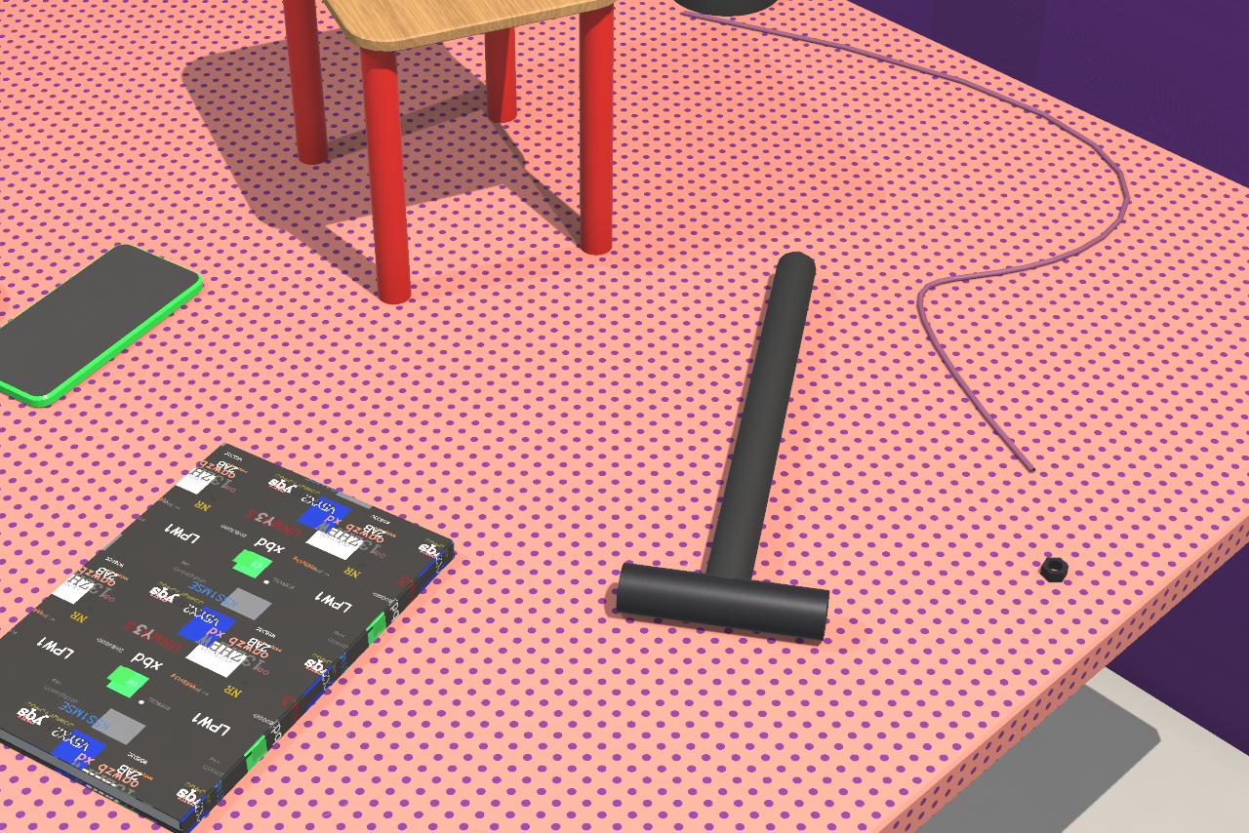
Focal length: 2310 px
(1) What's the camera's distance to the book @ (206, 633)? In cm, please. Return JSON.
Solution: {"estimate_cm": 120}
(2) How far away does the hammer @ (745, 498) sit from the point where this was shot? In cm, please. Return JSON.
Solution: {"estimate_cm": 127}
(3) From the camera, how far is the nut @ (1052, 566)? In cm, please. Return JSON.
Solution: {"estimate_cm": 126}
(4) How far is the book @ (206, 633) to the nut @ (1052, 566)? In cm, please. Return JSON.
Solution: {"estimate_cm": 46}
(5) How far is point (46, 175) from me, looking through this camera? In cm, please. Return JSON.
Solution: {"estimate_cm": 155}
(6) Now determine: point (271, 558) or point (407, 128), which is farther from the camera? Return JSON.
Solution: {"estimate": "point (407, 128)"}
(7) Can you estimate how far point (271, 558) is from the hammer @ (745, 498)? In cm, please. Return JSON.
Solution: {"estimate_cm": 26}
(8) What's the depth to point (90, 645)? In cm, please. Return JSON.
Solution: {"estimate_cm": 119}
